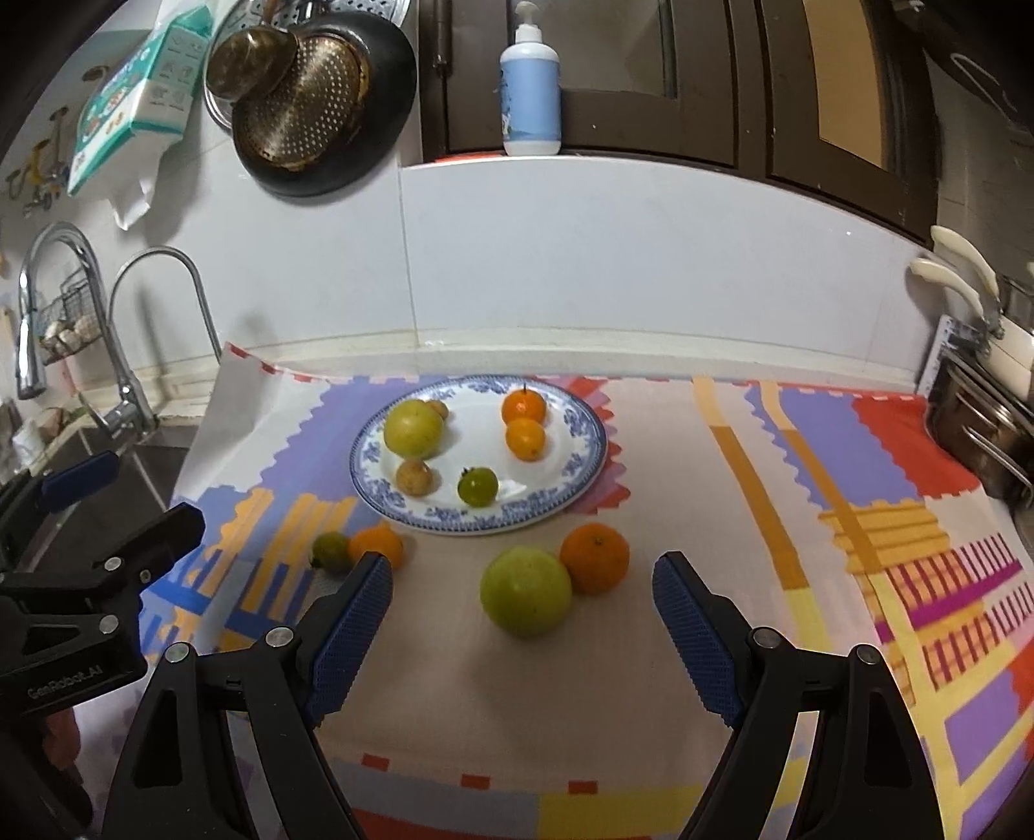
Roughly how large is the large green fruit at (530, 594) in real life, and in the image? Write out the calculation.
True size ≈ 4.8 cm
Opposite edges: (488, 566), (565, 617)
Apparent size = √((565 - 488)² + (617 - 566)²) = 92 px
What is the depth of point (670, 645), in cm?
19.2
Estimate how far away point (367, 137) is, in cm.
27.2
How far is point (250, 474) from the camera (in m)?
0.322
